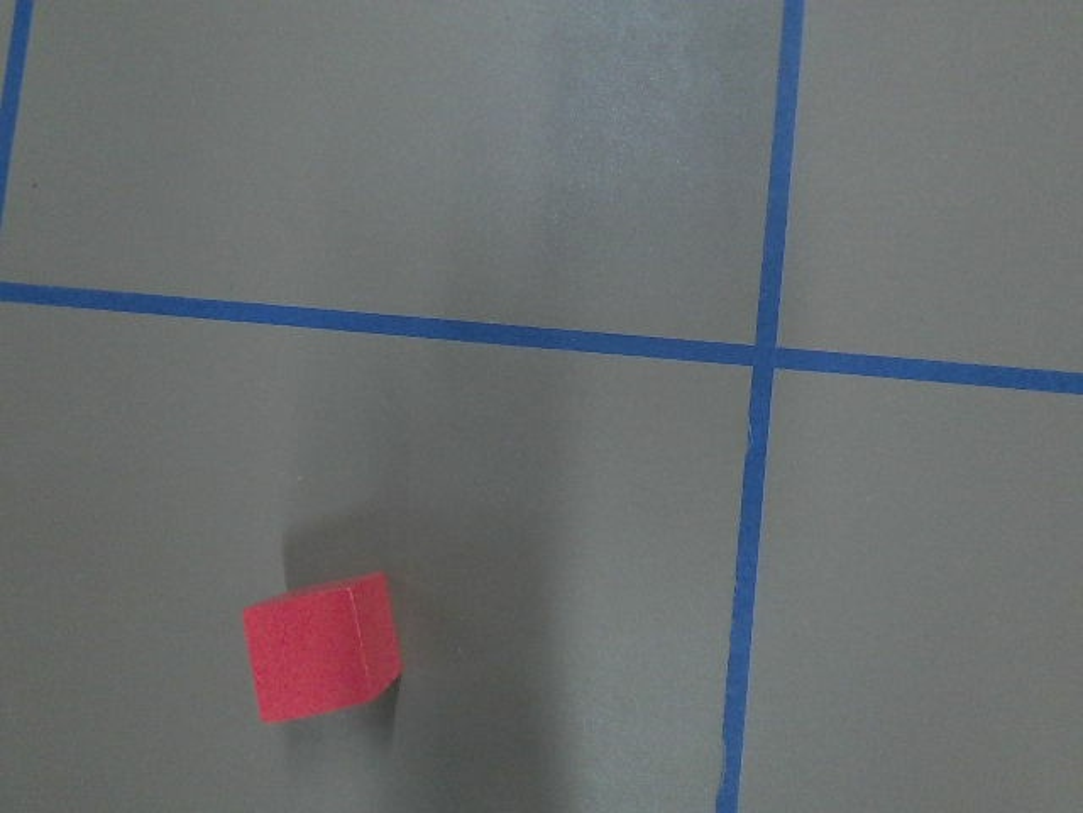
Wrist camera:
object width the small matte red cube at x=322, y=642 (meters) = 0.066
